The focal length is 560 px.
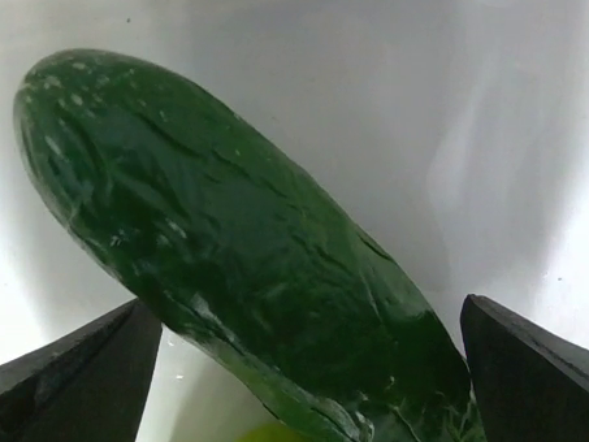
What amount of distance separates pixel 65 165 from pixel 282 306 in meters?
0.047

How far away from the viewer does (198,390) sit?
0.163 metres

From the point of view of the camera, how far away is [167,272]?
102mm

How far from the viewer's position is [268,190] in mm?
108

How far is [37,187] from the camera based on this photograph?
104 mm

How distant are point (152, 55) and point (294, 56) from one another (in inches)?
1.23

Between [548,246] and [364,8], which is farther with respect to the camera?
[548,246]

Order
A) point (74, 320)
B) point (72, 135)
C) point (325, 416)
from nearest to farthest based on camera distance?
point (72, 135) → point (325, 416) → point (74, 320)

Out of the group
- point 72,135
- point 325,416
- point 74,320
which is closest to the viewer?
point 72,135

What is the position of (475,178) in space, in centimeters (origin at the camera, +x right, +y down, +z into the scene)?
(4.6, -1.1, 14.3)

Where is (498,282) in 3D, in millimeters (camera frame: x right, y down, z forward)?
(58, 17, 156)

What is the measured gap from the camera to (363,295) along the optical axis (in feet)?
0.377

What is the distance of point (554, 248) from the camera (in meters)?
0.153

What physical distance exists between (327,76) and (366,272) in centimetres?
4.7

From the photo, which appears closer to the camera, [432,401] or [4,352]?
[432,401]

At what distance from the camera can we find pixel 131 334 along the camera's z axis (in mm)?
129

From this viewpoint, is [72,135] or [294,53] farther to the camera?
[294,53]

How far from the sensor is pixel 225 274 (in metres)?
0.105

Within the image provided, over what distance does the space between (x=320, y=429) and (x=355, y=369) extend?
0.058 ft

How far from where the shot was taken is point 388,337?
11.7cm

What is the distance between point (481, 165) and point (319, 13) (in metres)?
0.055

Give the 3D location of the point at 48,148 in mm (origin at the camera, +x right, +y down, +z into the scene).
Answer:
(-42, -12, 98)
